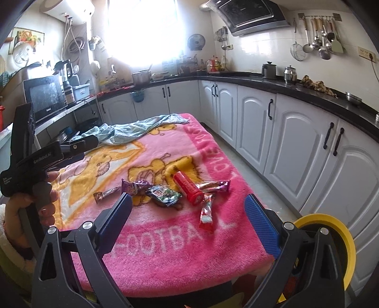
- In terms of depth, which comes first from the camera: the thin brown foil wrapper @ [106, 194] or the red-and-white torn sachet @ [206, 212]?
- The red-and-white torn sachet.
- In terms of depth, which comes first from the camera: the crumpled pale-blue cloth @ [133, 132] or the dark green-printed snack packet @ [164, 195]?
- The dark green-printed snack packet.
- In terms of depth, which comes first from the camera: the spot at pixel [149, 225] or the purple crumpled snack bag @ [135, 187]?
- The spot at pixel [149, 225].
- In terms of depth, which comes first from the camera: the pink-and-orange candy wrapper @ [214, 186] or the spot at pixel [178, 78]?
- The pink-and-orange candy wrapper @ [214, 186].
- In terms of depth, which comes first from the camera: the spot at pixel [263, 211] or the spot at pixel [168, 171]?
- The spot at pixel [263, 211].
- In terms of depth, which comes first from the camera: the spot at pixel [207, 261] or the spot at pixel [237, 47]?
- The spot at pixel [207, 261].
